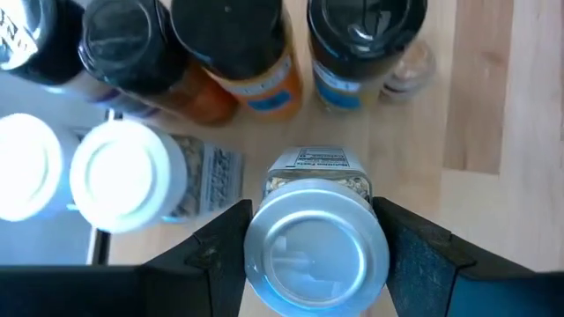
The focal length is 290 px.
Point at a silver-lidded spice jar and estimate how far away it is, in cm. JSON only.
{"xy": [316, 246], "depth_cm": 8.1}
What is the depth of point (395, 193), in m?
0.241
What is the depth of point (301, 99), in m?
0.203
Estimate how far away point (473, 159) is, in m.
0.235
